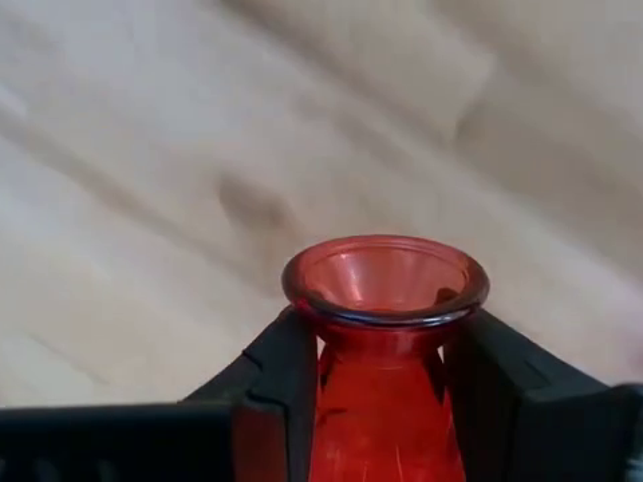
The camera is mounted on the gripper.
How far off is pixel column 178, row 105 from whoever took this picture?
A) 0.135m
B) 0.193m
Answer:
B
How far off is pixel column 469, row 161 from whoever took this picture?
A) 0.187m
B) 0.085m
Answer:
A
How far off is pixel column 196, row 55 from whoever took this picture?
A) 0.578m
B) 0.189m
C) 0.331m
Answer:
B
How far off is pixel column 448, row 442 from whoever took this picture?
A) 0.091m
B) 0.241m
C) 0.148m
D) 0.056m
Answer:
A
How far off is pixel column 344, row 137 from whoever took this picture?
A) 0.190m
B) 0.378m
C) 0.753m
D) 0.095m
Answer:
A
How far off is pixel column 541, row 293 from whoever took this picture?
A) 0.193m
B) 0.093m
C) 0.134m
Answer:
A
